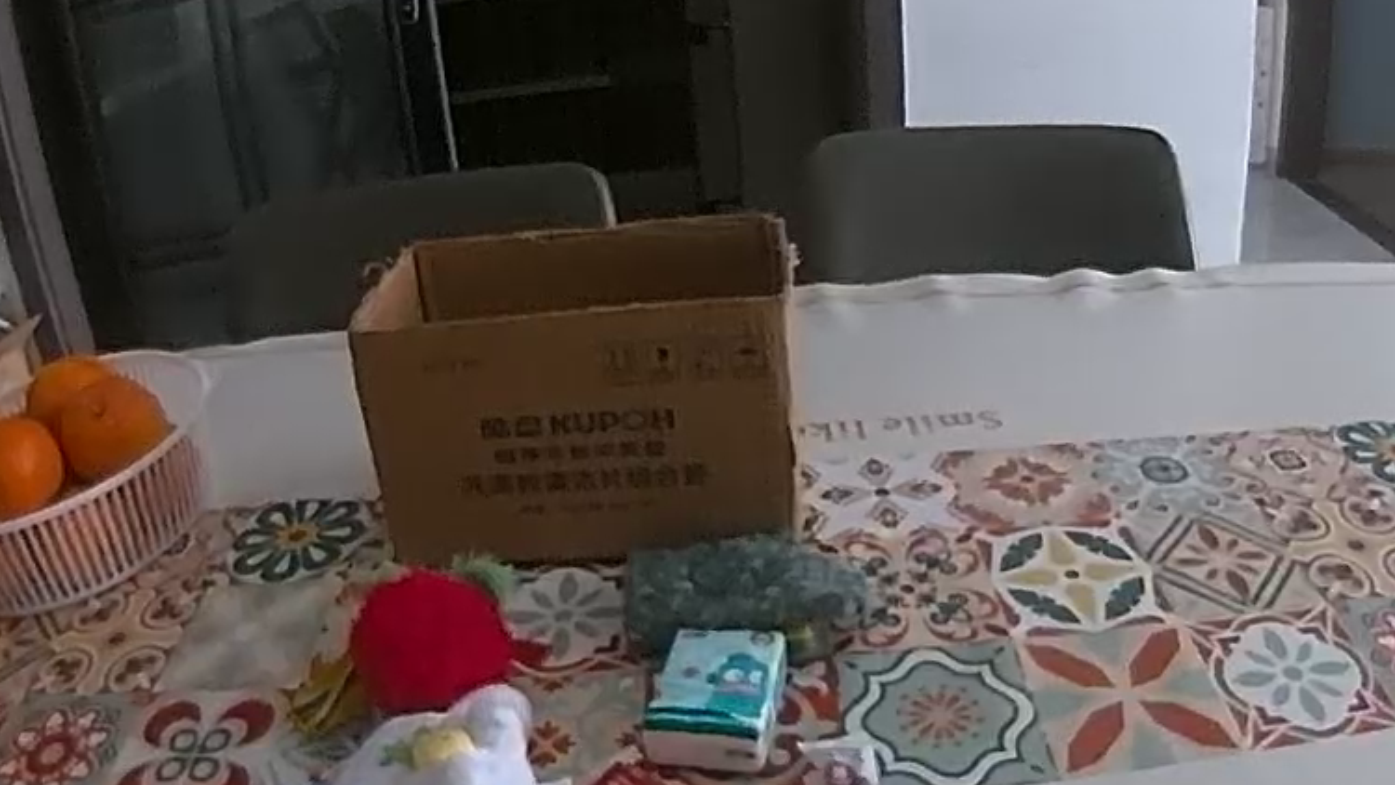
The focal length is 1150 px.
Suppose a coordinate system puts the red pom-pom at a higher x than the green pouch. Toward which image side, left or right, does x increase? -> left
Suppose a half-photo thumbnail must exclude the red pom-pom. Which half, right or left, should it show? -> right
